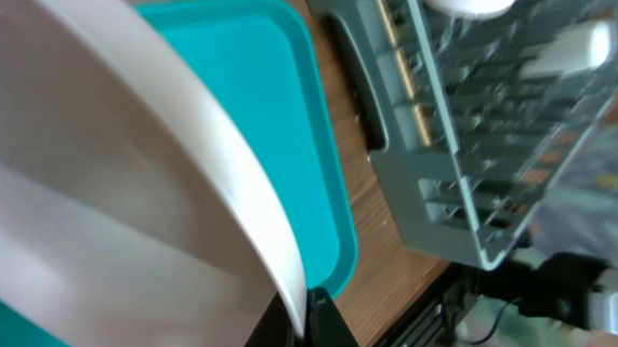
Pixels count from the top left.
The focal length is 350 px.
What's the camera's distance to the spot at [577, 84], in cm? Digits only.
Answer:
52.7
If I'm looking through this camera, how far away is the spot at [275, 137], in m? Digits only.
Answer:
0.325
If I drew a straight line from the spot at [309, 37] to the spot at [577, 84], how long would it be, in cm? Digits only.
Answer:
45.1
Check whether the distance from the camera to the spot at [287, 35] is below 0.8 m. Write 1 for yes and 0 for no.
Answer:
1
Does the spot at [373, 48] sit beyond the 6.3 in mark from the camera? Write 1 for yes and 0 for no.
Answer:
1
